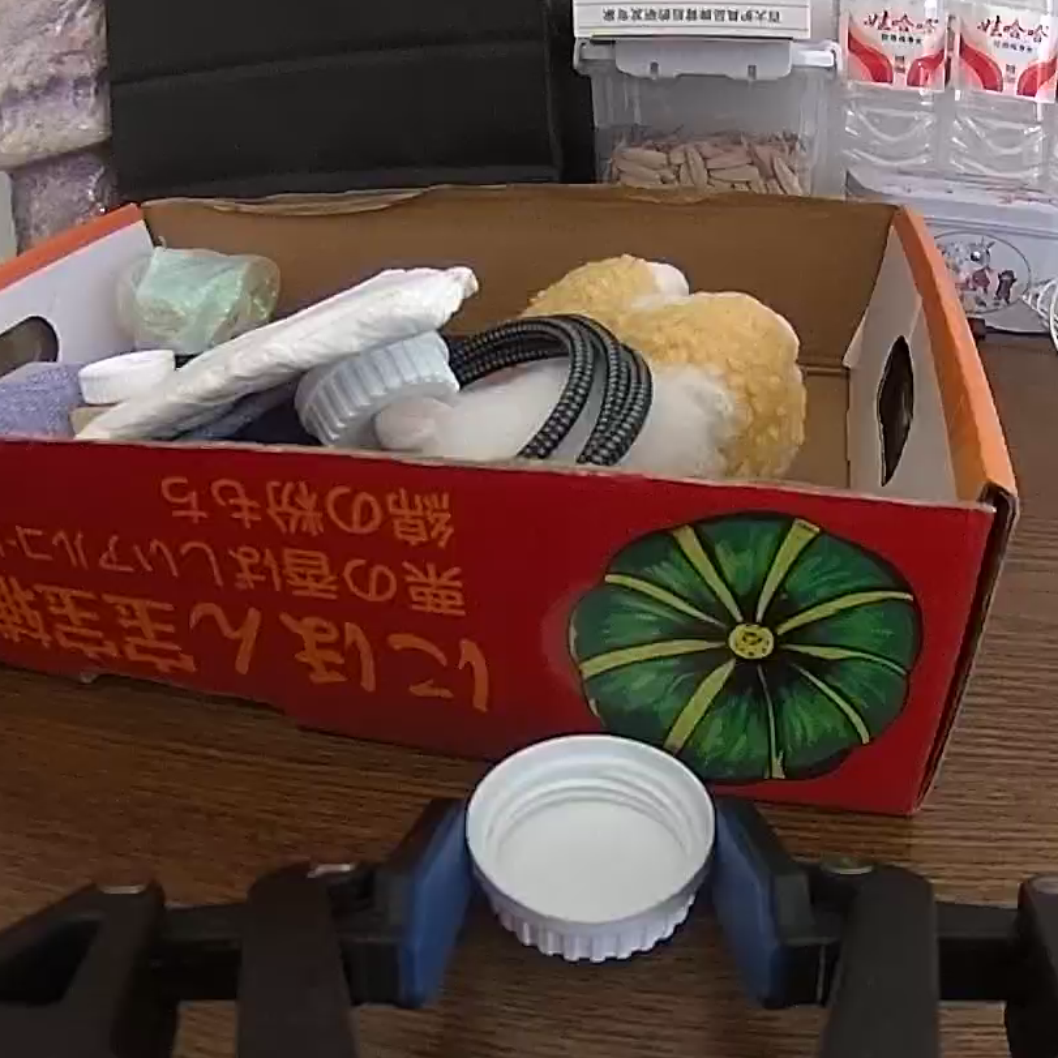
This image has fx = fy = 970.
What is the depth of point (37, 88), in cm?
43.0
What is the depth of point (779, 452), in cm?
25.4
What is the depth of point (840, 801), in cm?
18.0
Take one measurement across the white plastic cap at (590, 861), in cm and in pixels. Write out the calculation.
Real size ≈ 3.5 cm
Endpoints: (590, 736), (590, 962)
Size in pixels = 962 − 736 = 226 px
